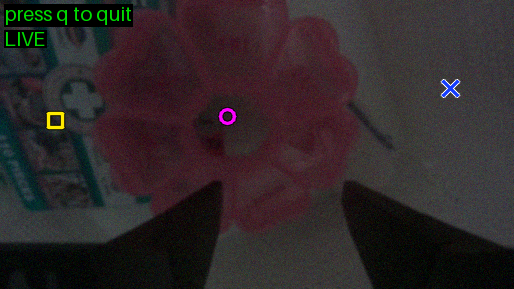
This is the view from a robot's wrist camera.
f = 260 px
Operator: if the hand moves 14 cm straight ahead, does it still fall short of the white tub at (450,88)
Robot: no
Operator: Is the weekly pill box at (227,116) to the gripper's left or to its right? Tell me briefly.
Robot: Confirmed: left.
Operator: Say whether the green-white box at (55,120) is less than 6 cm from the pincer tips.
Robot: no
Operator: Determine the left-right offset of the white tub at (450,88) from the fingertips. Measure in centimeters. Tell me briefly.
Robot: Best guess: 10.6 cm to the right.
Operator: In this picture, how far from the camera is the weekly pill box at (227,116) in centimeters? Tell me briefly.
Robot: 15.7 cm.
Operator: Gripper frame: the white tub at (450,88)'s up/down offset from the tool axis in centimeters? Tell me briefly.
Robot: 3.3 cm up in the wrist view.
